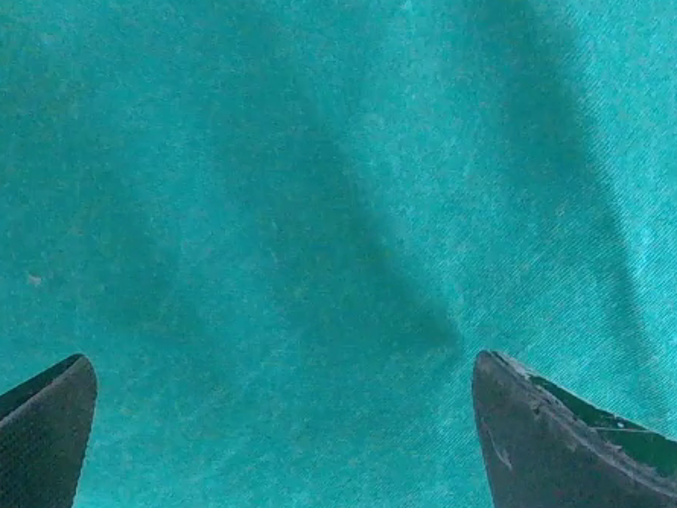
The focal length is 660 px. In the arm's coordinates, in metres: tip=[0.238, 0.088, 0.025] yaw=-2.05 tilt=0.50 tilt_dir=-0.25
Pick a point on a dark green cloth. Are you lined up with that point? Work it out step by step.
Dark green cloth: at (292, 155)
Spot straight below the gripper: (290, 342)
Error right in the image ≈ 0.000 m
Error up in the image ≈ 0.046 m
Image right, in the arm's axes = (cos(yaw), sin(yaw)) = (cos(-2.05), sin(-2.05)) = (-0.461, -0.887)
Image up, in the arm's axes = (-sin(yaw), cos(yaw)) = (0.887, -0.461)
Move = error right × image right + error up × image up = 0.000 × (-0.461, -0.887) + 0.046 × (0.887, -0.461) = (0.041, -0.021) m
New position = tip + move = (0.238, 0.088) + (0.041, -0.021) = (0.279, 0.067) m
Distance to move = √(0.041² + (-0.021)²) = 0.046 m
Lined up (within 0.02 m)? 0.046 ≥ 0.02, so no
